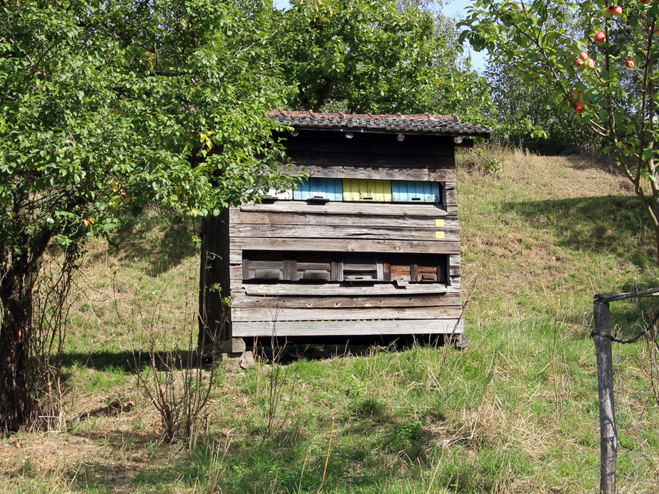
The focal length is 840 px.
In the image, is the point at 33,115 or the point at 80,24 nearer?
the point at 33,115

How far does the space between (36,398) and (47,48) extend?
137 inches

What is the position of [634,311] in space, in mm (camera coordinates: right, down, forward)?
(5054, 1073, 14046)

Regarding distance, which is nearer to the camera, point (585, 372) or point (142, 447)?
point (142, 447)

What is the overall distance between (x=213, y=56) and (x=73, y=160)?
2395mm

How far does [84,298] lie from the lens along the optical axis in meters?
14.6

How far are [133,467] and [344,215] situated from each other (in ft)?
16.0

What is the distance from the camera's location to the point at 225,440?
296 inches

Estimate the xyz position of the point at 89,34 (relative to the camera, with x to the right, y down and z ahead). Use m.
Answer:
(-2.52, -2.23, 8.79)

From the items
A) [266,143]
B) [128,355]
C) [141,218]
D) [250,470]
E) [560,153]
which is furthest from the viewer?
[560,153]

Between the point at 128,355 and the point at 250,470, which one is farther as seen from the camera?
the point at 128,355

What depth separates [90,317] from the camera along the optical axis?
14126 millimetres

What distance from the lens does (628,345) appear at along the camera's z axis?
34.6ft

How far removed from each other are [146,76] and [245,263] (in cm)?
318

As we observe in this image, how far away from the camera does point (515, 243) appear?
18698 mm

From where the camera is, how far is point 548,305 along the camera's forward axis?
49.7 feet

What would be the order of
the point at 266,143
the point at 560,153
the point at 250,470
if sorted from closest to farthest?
the point at 250,470 < the point at 266,143 < the point at 560,153

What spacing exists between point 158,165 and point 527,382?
4362 mm

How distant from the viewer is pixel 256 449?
7.38m

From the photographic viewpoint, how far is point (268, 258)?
35.6 feet

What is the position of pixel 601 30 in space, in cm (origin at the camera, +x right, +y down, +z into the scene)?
(155, -123, 482)

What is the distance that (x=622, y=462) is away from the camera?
6386 mm

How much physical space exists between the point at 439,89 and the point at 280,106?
6.95 metres
